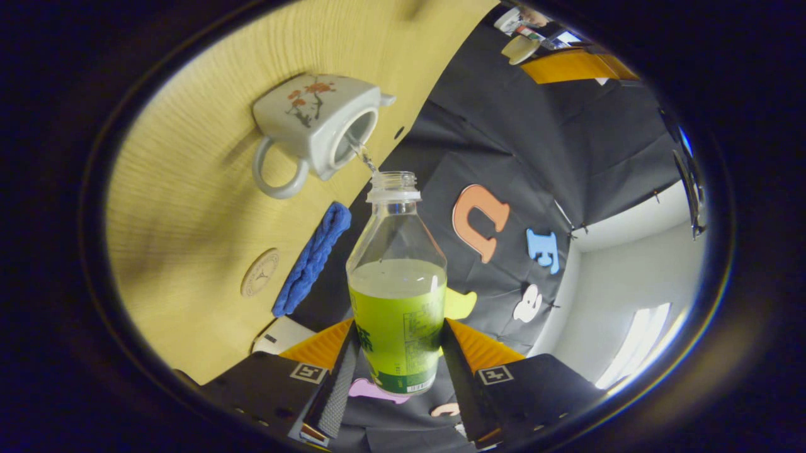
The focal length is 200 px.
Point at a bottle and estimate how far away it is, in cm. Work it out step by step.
Position in the image: (395, 262)
Endpoints: (348, 283), (446, 283)
Apparent span = 446 - 348 = 98 px
Actual span ~ 5.5 cm
Distance = focal length * actual span / apparent span = 200 * 5.5 / 98 = 11.2 cm
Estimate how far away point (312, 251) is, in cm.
38.2
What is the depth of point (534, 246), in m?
1.046
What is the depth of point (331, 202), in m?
0.414
